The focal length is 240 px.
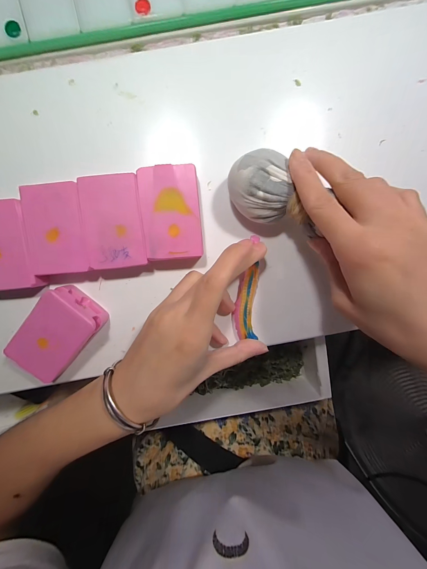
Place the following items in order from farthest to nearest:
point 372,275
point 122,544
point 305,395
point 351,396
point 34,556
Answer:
point 351,396
point 305,395
point 122,544
point 34,556
point 372,275

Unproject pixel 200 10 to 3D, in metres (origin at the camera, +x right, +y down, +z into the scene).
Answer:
(-0.009, -0.202, 0.177)

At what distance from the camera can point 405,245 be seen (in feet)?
0.41

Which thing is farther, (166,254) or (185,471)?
(185,471)

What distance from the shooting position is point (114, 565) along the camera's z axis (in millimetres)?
190

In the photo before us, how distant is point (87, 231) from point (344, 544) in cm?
28.2

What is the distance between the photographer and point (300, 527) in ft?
0.56

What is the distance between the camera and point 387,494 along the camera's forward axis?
69.7 centimetres

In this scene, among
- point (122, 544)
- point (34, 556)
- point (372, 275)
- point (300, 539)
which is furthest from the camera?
point (122, 544)

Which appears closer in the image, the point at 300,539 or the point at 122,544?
the point at 300,539

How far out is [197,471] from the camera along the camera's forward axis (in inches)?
11.81

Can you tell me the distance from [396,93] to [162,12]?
832 millimetres

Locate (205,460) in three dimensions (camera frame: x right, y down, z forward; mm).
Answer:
(-11, 223, 305)

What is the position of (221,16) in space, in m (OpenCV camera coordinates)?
(0.006, -0.202, 0.181)

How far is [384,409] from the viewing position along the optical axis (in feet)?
2.37

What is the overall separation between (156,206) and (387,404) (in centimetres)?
87.9

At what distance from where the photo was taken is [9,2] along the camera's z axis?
0.563 ft

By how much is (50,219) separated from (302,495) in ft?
0.95

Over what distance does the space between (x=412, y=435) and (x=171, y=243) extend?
850 millimetres

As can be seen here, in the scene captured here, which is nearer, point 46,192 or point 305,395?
point 46,192

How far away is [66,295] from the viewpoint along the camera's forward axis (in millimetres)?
186

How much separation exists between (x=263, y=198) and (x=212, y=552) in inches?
9.48

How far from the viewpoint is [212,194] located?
7.92 inches
